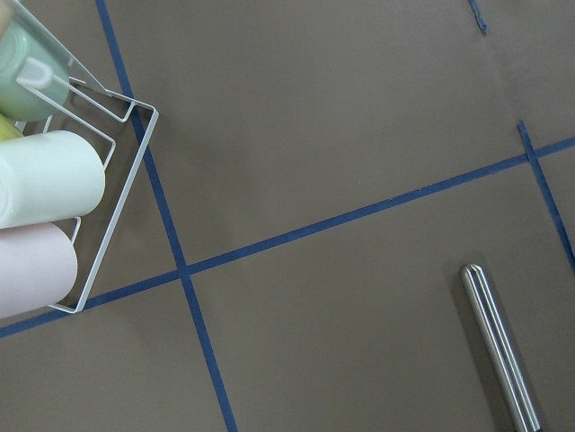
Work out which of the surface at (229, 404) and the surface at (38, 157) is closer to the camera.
the surface at (38, 157)
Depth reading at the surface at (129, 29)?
about 46.2 cm
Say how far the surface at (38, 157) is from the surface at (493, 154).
about 43.9 cm
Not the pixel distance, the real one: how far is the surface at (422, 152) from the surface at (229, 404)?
about 33.5 cm
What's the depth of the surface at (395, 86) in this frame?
about 46.5 cm
